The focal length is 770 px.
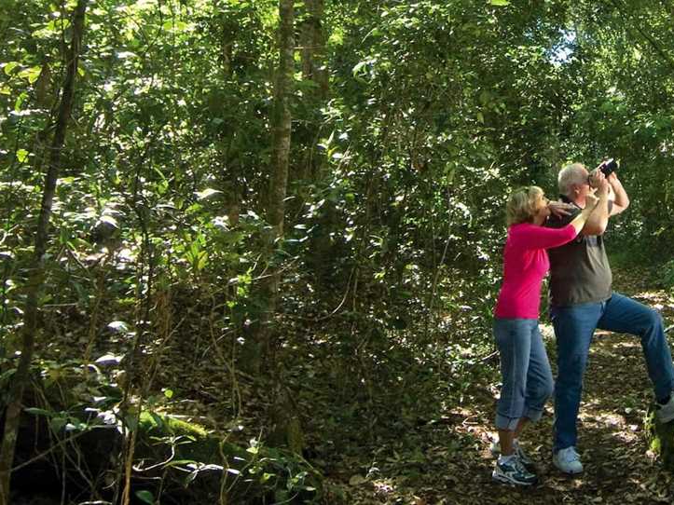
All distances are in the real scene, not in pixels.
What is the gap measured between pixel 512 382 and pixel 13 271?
3271mm

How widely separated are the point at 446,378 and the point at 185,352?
8.60ft

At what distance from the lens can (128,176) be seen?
4.11m

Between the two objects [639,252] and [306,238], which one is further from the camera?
[639,252]

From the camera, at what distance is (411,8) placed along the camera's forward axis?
6201 mm

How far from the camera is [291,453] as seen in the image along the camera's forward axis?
527 centimetres

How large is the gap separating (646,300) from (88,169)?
36.4 feet

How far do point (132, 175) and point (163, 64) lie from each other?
0.80 m

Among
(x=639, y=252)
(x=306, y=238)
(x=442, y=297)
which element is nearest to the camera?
(x=306, y=238)

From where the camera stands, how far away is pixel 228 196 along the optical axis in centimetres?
844

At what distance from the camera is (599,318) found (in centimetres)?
538

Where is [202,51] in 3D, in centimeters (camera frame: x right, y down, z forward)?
(-135, -202, 775)

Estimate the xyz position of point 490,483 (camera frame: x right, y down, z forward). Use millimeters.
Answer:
(1129, 1693, 5596)

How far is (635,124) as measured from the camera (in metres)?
13.1

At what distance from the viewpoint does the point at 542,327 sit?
35.1 ft

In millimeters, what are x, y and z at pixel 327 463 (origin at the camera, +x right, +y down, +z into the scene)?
(-74, 1682, 6110)

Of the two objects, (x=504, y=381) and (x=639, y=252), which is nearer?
(x=504, y=381)

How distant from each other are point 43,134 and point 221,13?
5.64m

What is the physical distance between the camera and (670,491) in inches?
197

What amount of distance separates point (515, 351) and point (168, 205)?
2.60 m

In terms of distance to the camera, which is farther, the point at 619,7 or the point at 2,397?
the point at 619,7

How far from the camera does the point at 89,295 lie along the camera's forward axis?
399cm

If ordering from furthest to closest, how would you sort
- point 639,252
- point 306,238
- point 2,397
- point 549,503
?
point 639,252 > point 306,238 > point 549,503 > point 2,397
